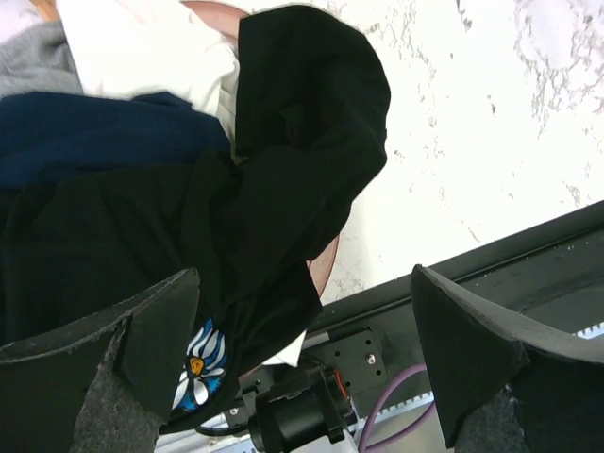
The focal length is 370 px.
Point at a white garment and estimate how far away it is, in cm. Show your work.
Pixel: (142, 46)
Edges: (63, 25), (236, 80)
Apparent size = sqrt((236 - 63)^2 + (80 - 25)^2) = 182 px
True size ≈ 12.3 cm
Depth = focal length * true size / apparent size = 370 * 12.3 / 182 = 25.0 cm
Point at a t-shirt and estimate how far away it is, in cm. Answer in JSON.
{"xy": [302, 142], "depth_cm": 26.9}
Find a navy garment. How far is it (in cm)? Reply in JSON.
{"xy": [94, 127], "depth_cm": 22.8}
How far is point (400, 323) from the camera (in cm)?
45.8
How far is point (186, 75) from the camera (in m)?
0.255
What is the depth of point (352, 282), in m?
0.455
